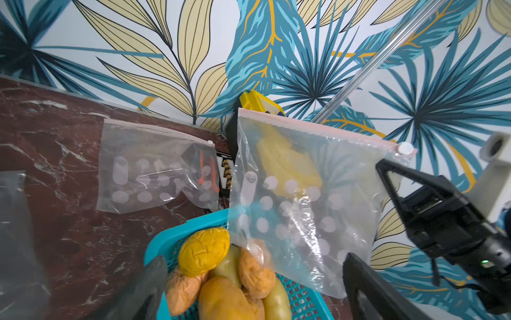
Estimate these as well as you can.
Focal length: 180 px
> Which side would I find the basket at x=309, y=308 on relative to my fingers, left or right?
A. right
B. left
A
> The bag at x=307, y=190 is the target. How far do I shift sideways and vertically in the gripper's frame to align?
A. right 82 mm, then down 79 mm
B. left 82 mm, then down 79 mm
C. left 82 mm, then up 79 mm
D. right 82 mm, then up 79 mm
A
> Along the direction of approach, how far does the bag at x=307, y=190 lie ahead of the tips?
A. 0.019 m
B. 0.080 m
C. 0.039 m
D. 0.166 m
D
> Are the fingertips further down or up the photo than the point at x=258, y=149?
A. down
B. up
A
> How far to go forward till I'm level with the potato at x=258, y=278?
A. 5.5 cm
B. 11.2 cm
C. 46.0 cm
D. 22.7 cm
B
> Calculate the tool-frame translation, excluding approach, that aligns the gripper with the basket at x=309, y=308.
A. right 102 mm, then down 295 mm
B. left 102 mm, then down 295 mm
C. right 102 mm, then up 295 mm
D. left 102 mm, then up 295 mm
A
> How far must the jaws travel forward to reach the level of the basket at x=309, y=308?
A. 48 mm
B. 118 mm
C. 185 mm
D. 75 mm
B
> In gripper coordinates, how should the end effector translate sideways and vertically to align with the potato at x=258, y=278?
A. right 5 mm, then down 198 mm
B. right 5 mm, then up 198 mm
A
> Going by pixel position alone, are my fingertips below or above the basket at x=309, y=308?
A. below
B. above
B
